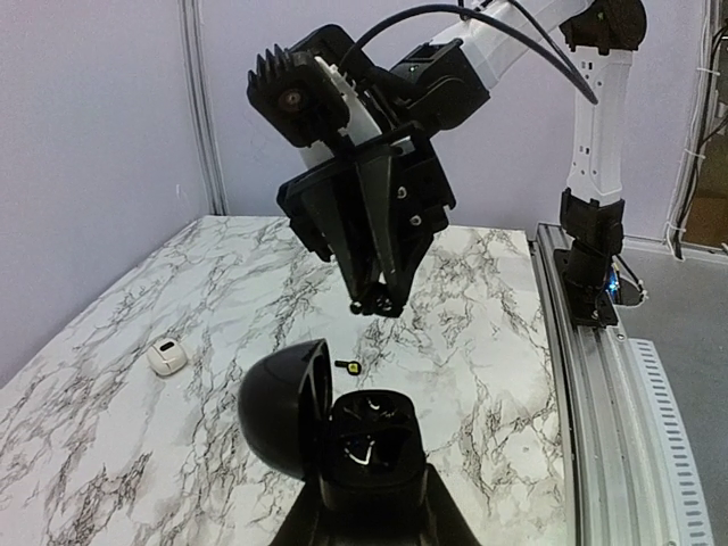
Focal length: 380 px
Is the point at 51,152 or is the point at 145,157 the farther one from the camera? the point at 145,157
From this vantage point, how far off is the point at 701,314? Measure in m. 0.438 meters
I'd like the distance from the camera to the point at 687,166. Measure in m. 0.532 meters
Can you tell how far the point at 529,142 is from the camera? Measure in m. 0.638 meters
Quick one: the point at 282,455 or the point at 406,339, which is farther out from the camera? the point at 406,339
What's the straight distance from the point at 282,455 over to the point at 406,339? Measure in m. 0.384 meters
